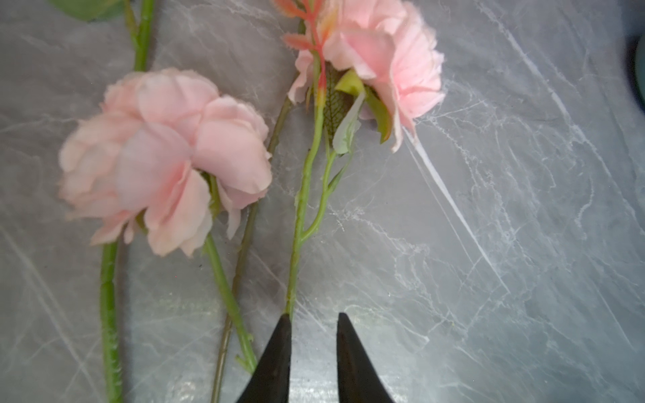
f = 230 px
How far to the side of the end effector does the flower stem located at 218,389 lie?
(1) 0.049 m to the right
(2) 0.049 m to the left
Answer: 2
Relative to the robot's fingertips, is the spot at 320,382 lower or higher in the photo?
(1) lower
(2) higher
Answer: 1
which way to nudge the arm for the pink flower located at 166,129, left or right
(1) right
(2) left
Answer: 2
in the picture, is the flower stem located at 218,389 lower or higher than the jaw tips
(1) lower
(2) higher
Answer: 1
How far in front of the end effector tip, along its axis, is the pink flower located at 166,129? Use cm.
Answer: 1.6 cm.
